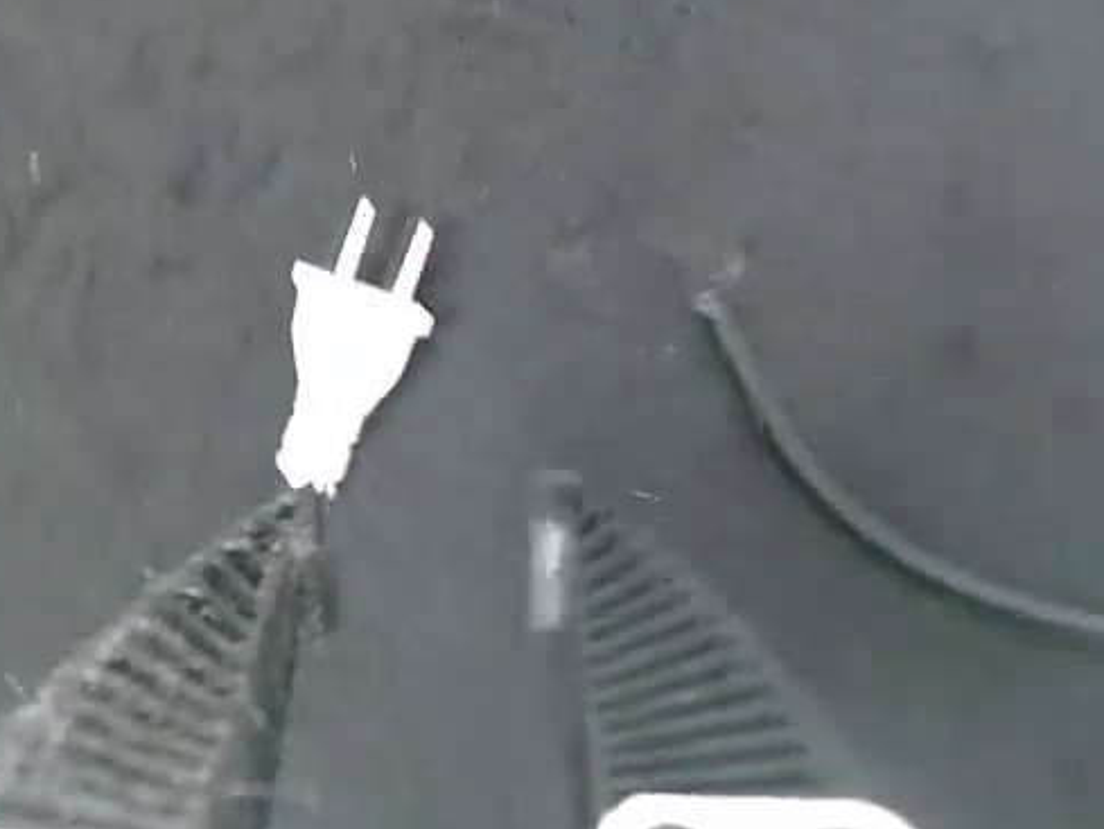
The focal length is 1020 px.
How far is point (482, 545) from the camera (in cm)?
19.4
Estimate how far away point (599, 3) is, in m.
0.206
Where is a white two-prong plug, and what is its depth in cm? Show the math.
Location: (351, 355)
Opposite edges: (292, 343), (412, 353)
Size in pixels = sqrt((412 - 292)**2 + (353 - 343)**2) = 120 px
Real size ~ 2.3 cm
Depth = focal length * real size / size in pixels = 1020 * 2.3 / 120 = 19.6 cm
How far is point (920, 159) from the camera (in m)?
0.211
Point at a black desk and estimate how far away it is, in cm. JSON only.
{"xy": [800, 59], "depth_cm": 21.0}
